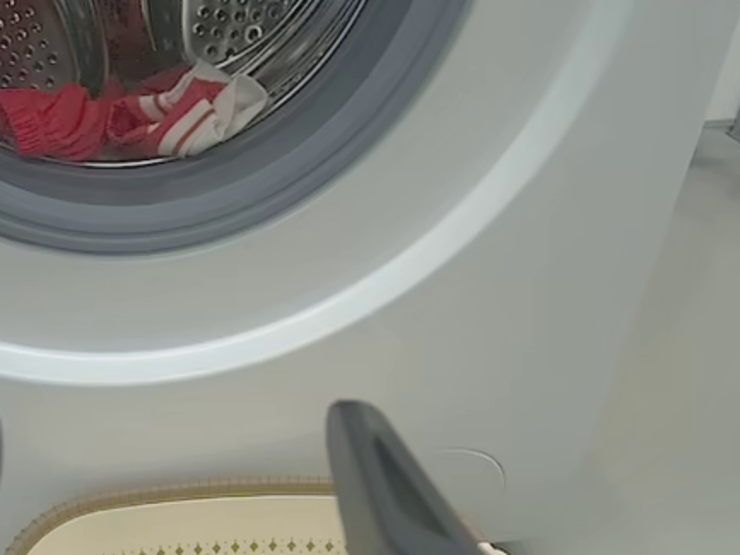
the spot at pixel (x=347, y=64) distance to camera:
16.7 inches
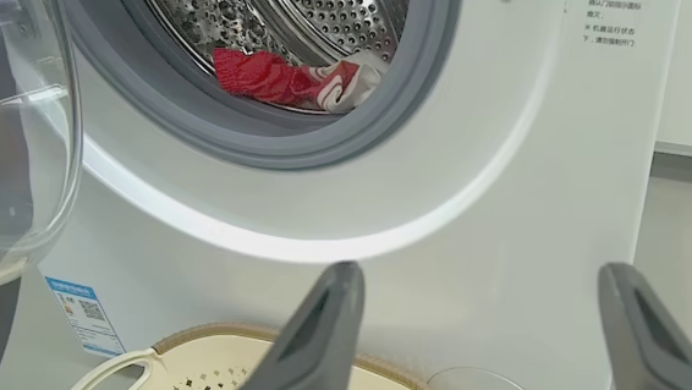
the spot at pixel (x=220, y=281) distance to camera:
21.6 inches
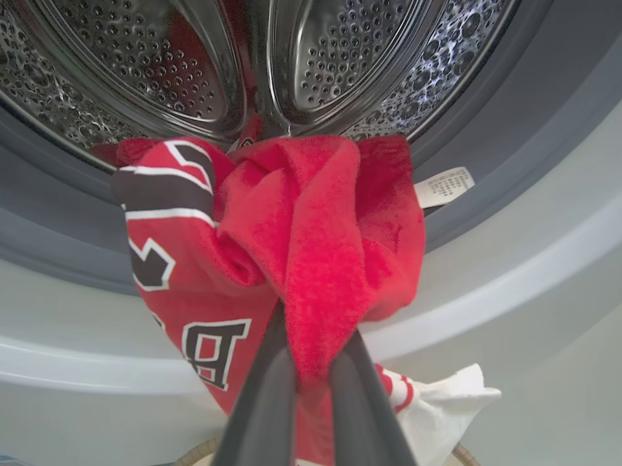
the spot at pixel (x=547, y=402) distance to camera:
19.5 inches
